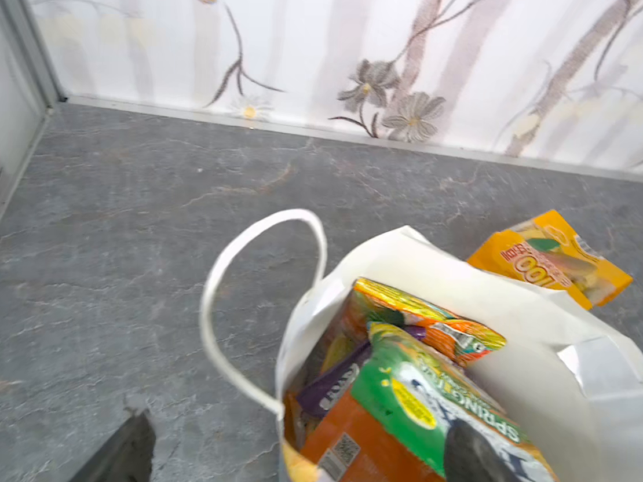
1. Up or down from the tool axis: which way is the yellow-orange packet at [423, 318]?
down
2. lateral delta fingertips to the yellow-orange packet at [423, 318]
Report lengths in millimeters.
right by 100 mm
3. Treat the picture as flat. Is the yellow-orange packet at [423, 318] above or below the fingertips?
above
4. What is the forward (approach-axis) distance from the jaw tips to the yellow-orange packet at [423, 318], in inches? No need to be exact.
7 in
